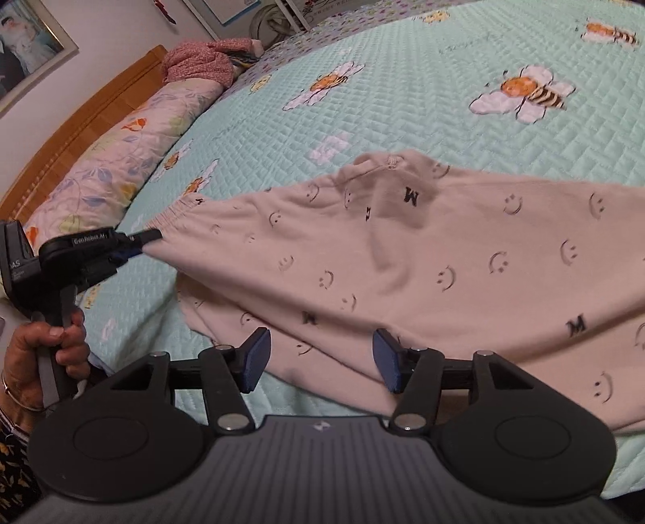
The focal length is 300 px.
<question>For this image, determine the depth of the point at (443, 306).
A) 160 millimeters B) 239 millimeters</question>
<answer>A</answer>
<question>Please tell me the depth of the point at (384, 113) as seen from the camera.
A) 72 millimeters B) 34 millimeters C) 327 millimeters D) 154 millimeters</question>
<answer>C</answer>
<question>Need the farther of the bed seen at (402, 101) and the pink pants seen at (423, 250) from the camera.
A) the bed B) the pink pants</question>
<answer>A</answer>
